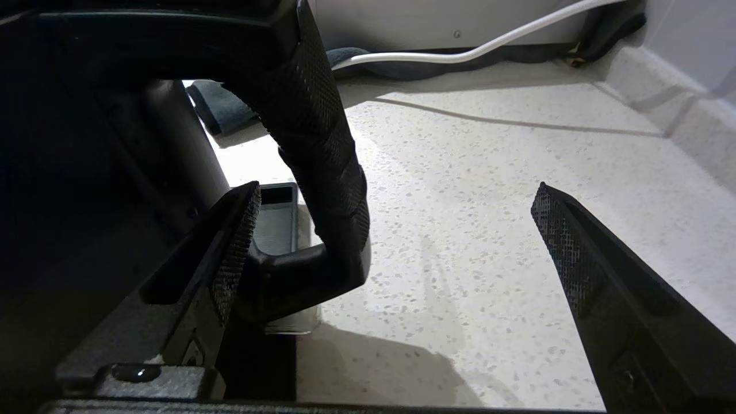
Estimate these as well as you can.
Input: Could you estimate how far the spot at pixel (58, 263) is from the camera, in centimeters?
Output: The depth is 10.3 centimeters.
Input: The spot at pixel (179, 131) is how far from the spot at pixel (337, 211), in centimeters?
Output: They're about 5.6 centimeters apart.
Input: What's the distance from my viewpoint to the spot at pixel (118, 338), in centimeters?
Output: The depth is 6.5 centimeters.
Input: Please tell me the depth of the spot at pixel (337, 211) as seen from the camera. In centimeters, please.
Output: Approximately 12.6 centimeters.
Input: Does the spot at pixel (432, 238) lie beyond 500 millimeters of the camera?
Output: No.
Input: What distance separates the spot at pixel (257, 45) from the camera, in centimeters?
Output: 8.3 centimeters or so.
